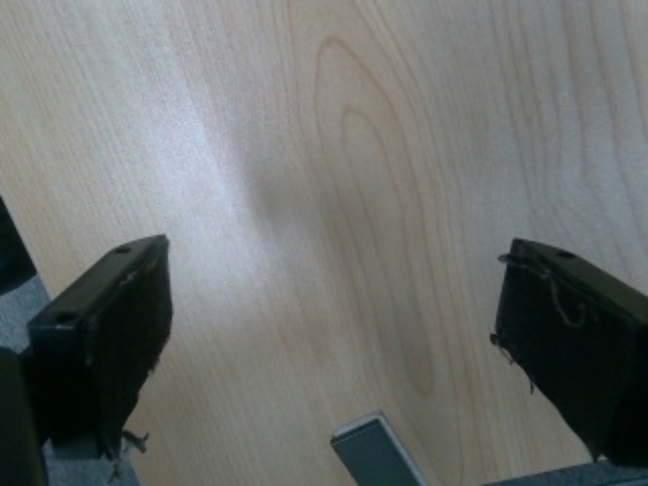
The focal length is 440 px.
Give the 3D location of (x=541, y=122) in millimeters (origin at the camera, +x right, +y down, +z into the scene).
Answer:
(67, -37, 140)

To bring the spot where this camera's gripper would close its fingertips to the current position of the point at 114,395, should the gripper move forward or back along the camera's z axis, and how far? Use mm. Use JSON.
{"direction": "back", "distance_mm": 43}

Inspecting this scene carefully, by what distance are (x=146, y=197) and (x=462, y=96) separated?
10.8cm

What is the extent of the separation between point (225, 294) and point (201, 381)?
0.04 metres

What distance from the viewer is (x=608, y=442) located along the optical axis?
0.07 metres

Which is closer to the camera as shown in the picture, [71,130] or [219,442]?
[71,130]

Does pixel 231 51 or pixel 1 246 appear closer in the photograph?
pixel 231 51

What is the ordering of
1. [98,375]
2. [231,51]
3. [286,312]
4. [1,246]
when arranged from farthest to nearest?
[1,246], [286,312], [231,51], [98,375]

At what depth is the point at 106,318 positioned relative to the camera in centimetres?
6.7

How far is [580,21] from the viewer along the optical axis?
0.437ft

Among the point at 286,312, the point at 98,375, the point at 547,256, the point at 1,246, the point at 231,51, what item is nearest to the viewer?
the point at 98,375

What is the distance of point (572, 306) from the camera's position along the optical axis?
8.0 cm

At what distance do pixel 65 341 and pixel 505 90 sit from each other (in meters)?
0.14

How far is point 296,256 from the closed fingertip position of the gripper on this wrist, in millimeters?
40

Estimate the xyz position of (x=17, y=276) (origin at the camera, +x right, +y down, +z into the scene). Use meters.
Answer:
(-0.280, 0.031, 0.379)

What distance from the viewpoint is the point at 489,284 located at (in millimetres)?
154

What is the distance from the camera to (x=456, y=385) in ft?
0.54

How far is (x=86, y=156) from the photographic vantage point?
5.67 inches

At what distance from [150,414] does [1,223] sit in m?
0.25

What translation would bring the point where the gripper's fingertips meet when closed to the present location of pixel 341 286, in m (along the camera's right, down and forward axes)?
(0.005, 0.009, 0.042)

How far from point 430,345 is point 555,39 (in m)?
0.10

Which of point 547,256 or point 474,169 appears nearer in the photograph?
point 547,256

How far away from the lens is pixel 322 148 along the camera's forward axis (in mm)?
143

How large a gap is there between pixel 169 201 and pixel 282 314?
0.06m

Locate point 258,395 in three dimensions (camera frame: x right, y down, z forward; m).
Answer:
(-0.025, 0.058, 0.165)

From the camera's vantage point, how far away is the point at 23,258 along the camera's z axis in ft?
1.29

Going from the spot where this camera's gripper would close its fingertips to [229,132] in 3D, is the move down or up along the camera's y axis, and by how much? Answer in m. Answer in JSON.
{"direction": "up", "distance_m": 0.042}
